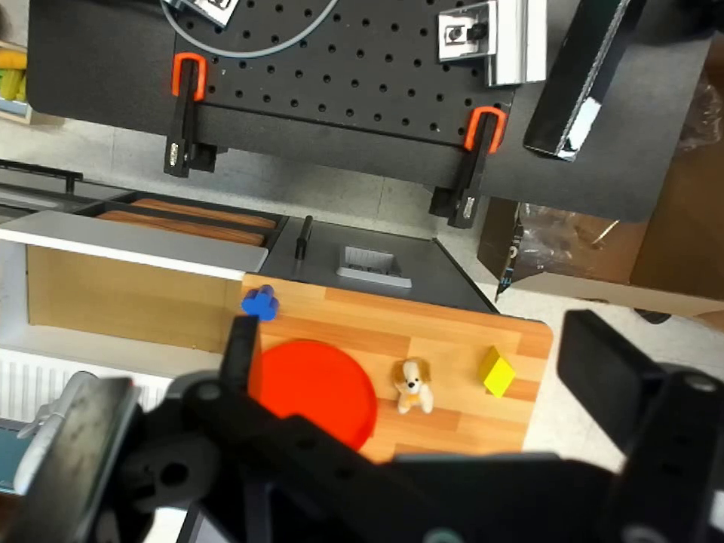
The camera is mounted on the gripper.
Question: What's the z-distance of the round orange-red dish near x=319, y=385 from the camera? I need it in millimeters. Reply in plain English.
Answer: That's 721 mm.

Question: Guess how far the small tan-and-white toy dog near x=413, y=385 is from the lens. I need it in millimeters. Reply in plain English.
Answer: About 689 mm from the camera.

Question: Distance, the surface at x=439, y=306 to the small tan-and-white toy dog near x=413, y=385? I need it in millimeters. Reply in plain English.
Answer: The distance is about 103 mm.

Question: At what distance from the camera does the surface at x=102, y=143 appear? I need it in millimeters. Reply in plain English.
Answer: Close to 1271 mm.

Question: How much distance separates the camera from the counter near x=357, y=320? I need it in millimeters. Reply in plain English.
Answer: That's 703 mm.

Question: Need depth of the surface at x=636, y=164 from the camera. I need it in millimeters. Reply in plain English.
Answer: Approximately 542 mm.

